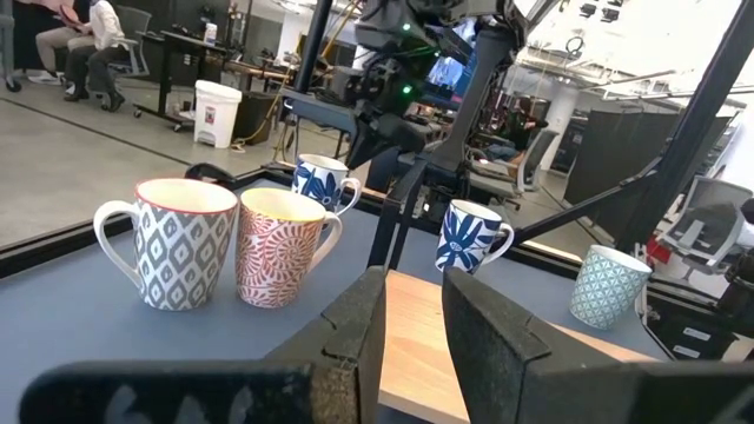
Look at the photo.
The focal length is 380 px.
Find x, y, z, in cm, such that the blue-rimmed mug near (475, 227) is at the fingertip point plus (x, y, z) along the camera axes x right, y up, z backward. [12.2, 0.2, -42.1]
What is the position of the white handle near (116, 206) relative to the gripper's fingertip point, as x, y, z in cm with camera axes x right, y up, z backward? [-22.4, 2.6, -19.7]
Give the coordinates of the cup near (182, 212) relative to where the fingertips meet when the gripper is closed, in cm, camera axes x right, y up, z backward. [-16.9, 2.1, -19.5]
